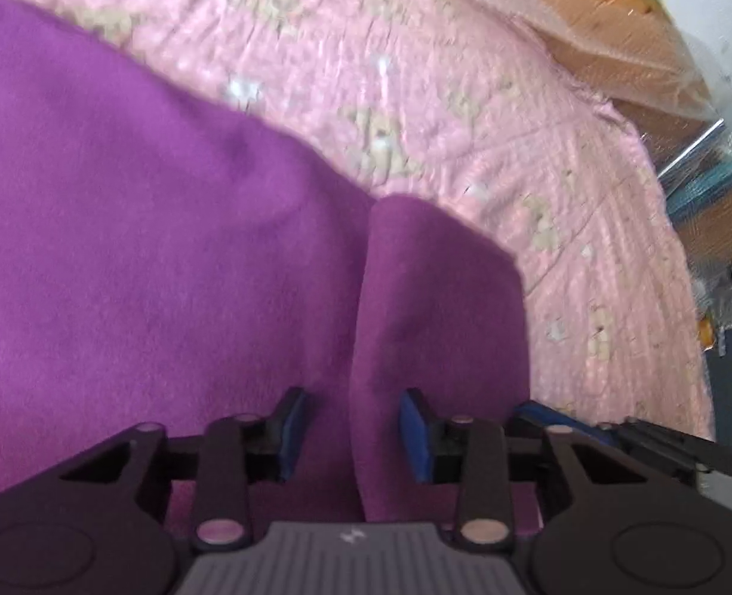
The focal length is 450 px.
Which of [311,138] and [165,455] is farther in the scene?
[311,138]

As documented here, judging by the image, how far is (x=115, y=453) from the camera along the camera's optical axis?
83 mm

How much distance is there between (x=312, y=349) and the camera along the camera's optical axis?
0.171 m

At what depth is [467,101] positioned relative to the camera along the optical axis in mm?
344

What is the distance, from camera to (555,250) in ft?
1.133

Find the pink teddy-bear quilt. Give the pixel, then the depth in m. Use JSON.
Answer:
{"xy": [411, 40], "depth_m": 0.328}

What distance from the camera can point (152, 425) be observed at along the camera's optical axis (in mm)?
96

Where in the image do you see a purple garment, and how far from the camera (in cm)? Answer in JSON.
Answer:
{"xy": [111, 249], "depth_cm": 13.6}

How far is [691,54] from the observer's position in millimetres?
483

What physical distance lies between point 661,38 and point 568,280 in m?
0.458

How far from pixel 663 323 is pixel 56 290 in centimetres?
61.7

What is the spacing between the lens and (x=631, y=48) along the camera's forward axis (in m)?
0.476

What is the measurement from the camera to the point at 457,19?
41.4 centimetres

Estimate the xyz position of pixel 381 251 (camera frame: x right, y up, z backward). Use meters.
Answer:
(0.006, 0.020, -0.189)

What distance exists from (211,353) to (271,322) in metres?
0.027

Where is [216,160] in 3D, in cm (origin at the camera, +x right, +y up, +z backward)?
(-6.1, 5.6, -17.0)

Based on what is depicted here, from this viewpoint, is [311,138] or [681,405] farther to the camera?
[681,405]

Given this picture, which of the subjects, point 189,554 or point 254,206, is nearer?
point 189,554

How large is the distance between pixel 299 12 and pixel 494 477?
296mm
